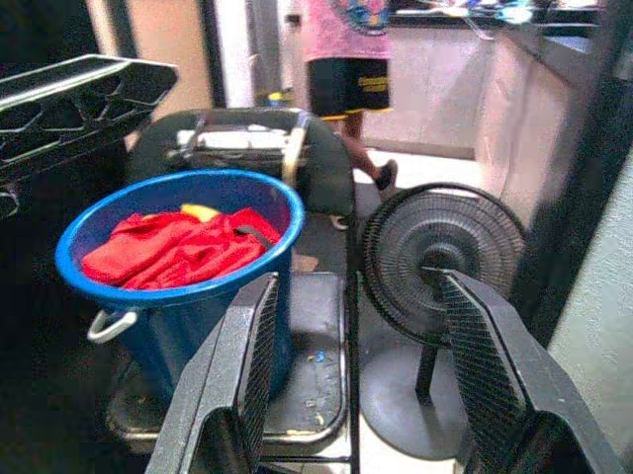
[INFO] distance camera to the point at (x=480, y=355): 0.087 m
[INFO] sensor-to-point at (x=579, y=243) distance: 0.440 m
[INFO] farther from camera (the point at (x=149, y=418) vs the fan at (x=441, y=251)): the fan at (x=441, y=251)
[INFO] the point at (x=417, y=360) rearward offset from the point at (x=440, y=263): 0.354 m
[INFO] deeper object, the point at (x=495, y=235) vs the point at (x=251, y=294): the point at (x=495, y=235)
[INFO] distance from the fan at (x=441, y=251) to the point at (x=417, y=360): 0.483 m
